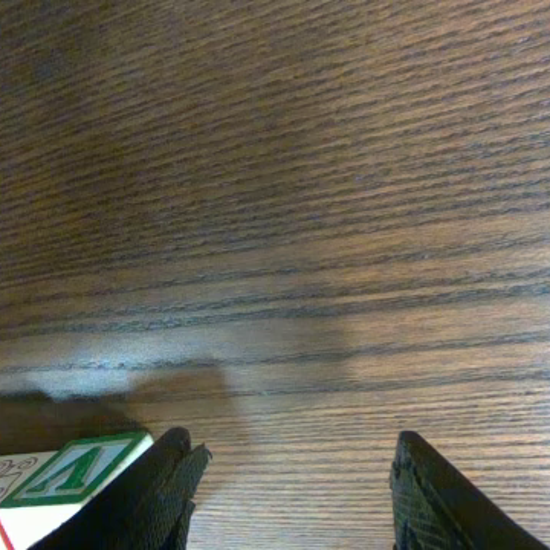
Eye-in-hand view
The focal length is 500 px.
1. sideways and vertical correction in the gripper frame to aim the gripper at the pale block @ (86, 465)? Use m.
left by 0.054; down by 0.029
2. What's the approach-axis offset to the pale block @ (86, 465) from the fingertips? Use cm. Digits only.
2.5
